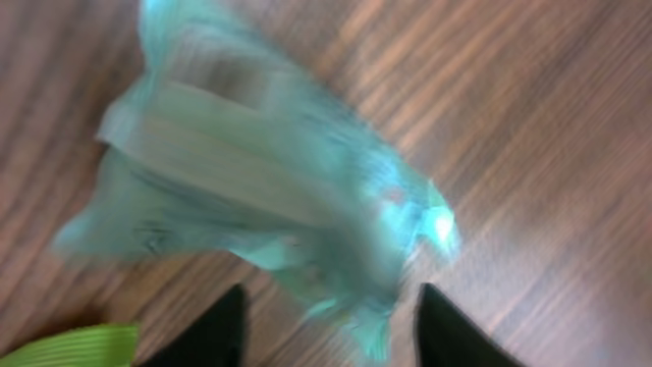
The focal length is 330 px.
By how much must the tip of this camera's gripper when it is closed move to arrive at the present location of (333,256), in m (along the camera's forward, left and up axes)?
(0.045, -0.004, 0.003)

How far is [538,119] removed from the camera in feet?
0.472

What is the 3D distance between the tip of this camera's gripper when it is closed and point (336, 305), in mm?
60

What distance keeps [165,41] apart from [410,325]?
165 millimetres

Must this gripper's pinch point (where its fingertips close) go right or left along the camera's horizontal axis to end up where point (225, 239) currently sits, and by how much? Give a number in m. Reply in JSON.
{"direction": "left", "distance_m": 0.038}

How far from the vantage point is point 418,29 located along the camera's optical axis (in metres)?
0.120

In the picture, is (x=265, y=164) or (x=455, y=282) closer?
(x=265, y=164)

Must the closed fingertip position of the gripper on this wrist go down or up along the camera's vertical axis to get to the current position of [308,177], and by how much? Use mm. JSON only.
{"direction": "up", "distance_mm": 36}

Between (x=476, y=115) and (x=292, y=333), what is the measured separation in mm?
127

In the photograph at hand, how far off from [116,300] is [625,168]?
9.55 inches

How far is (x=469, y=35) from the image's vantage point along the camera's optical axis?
0.124 metres

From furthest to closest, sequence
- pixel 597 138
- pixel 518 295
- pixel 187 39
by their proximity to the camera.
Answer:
pixel 518 295 > pixel 597 138 > pixel 187 39

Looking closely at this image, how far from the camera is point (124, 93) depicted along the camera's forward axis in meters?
0.106

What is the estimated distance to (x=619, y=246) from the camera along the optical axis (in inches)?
7.26

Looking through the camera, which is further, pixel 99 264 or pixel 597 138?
pixel 597 138

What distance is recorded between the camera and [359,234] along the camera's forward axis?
139 mm

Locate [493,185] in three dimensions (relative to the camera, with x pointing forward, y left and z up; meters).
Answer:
(0.151, -0.076, 0.000)

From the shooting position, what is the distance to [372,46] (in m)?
0.118

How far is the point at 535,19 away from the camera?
0.420 ft

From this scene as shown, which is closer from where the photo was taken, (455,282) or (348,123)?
(348,123)

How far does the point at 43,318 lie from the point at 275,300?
89mm

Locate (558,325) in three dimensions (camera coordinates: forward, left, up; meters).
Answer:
(0.197, -0.140, -0.085)

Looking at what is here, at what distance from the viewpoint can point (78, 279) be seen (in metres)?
0.124

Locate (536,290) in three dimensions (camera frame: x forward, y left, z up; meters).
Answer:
(0.182, -0.116, -0.059)

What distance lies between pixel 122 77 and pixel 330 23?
7.0 centimetres

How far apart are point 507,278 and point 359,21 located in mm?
148

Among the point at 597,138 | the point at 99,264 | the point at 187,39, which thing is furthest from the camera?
the point at 597,138
